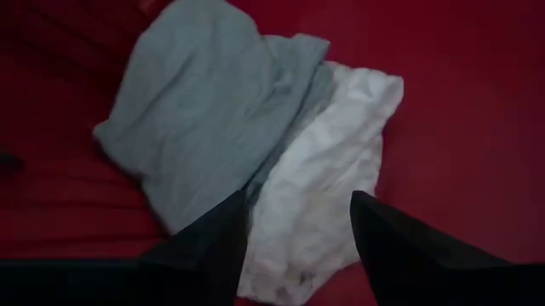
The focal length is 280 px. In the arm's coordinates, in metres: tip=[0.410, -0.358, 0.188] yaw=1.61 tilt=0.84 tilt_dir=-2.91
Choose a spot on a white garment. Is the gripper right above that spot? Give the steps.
White garment: at (324, 187)
Where the gripper would land: (320, 242)
Error right in the picture: about 0.006 m
Error up in the picture: about 0.037 m
Picture right, in the arm's axes = (cos(yaw), sin(yaw)) = (cos(1.61), sin(1.61)) = (-0.039, 0.999)
Picture up, in the arm's axes = (-sin(yaw), cos(yaw)) = (-0.999, -0.039)
Move = error right * picture right + error up * picture up = 0.006 * (-0.039, 0.999) + 0.037 * (-0.999, -0.039) = (-0.037, 0.005) m
New position = tip + move = (0.410, -0.358) + (-0.037, 0.005) = (0.373, -0.353) m
Length of the move = sqrt((-0.037)^2 + 0.005^2) = 0.037 m
Lined up (within 0.02 m)? 0.037 >= 0.02, so no
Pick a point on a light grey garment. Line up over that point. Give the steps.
Light grey garment: at (203, 110)
Where the gripper would land: (320, 242)
Error right in the picture: about -0.094 m
Error up in the picture: about 0.113 m
Picture right, in the arm's axes = (cos(yaw), sin(yaw)) = (cos(1.61), sin(1.61)) = (-0.039, 0.999)
Picture up, in the arm's axes = (-sin(yaw), cos(yaw)) = (-0.999, -0.039)
Move = error right * picture right + error up * picture up = -0.094 * (-0.039, 0.999) + 0.113 * (-0.999, -0.039) = (-0.109, -0.098) m
New position = tip + move = (0.410, -0.358) + (-0.109, -0.098) = (0.301, -0.456) m
Length of the move = sqrt((-0.109)^2 + (-0.098)^2) = 0.147 m
Lined up already (within 0.02 m)? 0.147 >= 0.02, so no
